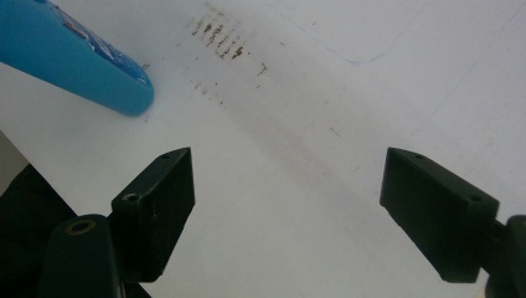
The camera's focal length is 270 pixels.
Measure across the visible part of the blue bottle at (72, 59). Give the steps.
True size ≈ 4.6 cm
Edge pixels: (61, 86), (85, 29)
Apparent size = sqrt((85 - 61)^2 + (86 - 29)^2) = 62 px
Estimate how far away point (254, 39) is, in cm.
28.2
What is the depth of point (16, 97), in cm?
30.7
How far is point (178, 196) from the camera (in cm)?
8.6
